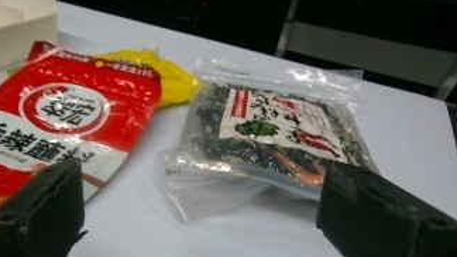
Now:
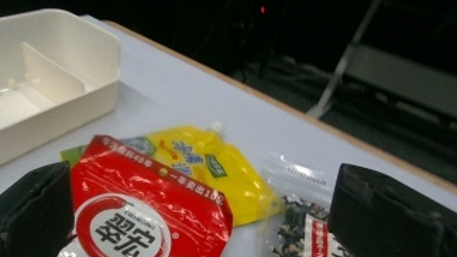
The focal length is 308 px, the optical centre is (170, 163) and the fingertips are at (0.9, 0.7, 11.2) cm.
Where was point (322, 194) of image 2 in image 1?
[246, 81]
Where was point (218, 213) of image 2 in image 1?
[150, 83]
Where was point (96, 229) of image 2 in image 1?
[42, 108]
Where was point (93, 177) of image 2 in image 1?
[36, 74]
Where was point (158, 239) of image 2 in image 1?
[98, 108]
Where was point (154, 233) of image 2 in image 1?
[94, 105]
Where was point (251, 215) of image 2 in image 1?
[185, 97]
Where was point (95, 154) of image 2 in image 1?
[36, 58]
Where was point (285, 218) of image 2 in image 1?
[213, 92]
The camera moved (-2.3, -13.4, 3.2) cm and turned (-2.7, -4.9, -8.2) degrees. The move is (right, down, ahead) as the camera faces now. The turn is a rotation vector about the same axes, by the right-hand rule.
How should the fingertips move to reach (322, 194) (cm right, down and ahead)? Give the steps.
In image 1: (246, 81)
Lens distortion: small
With the camera's turn undone = (246, 81) rotated by (2.7, 4.9, 8.2) degrees = (288, 77)
Parallax in y = 77 - 194 = -117 px
Pixels from centre = 77 - 163 = -86 px
Depth = (focal length × move down - pixels from centre × move ahead) / parallax = (308 × (-13.4) - (-86) × 3.2) / (-117) = (-4127.2 - (-275.2)) / (-117) = -3852 / (-117) = 32.9 cm
Right of the camera = (x - centre x) × depth / focal length = (322 - 170) × 32.9 / 308 = 16.2 cm
Down from the camera = (y - centre y) × depth / focal length = (194 - 163) × 32.9 / 308 = 3.3 cm
From the fingertips = (right, down, depth) - fingertips = (16.2, 3.3, 32.9) - (0.9, 0.7, 11.2) = (15.3, 2.6, 21.7) cm
Between the fingers? no
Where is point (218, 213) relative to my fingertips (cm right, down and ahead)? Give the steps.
In image 1: (150, 83)
Lens distortion: small
With the camera's turn undone = (150, 83) rotated by (2.7, 4.9, 8.2) degrees = (189, 67)
Parallax in y = 67 - 213 = -146 px
Pixels from centre = 67 - 163 = -96 px
Depth = (focal length × move down - pixels from centre × move ahead) / parallax = (308 × (-13.4) - (-96) × 3.2) / (-146) = (-4127.2 - (-307.2)) / (-146) = -3820 / (-146) = 26.2 cm
Right of the camera = (x - centre x) × depth / focal length = (218 - 170) × 26.2 / 308 = 4.1 cm
Down from the camera = (y - centre y) × depth / focal length = (213 - 163) × 26.2 / 308 = 4.3 cm
From the fingertips = (right, down, depth) - fingertips = (4.1, 4.3, 26.2) - (0.9, 0.7, 11.2) = (3.2, 3.6, 15.0) cm
Between the fingers? no
